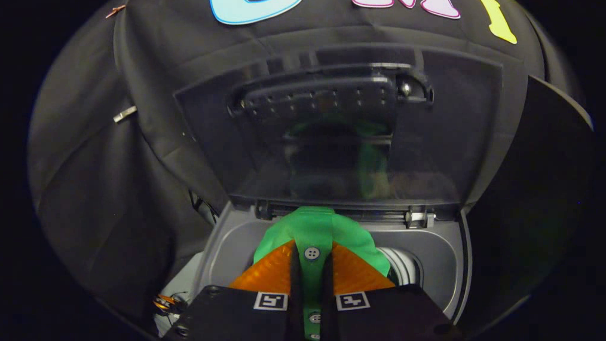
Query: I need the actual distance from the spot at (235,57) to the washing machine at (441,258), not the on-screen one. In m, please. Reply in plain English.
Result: They're about 0.671 meters apart.
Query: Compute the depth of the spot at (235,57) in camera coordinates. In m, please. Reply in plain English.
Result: 0.440 meters from the camera.
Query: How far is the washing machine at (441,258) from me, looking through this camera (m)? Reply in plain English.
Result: Estimated at 0.185 meters.
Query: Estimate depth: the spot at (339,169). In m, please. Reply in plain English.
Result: Approximately 0.213 meters.
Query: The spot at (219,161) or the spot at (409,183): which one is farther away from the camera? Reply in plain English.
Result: The spot at (219,161) is farther.
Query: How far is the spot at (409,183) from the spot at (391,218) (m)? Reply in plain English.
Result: Just about 0.068 meters.
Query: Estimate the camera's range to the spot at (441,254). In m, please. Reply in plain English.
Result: About 0.186 meters from the camera.
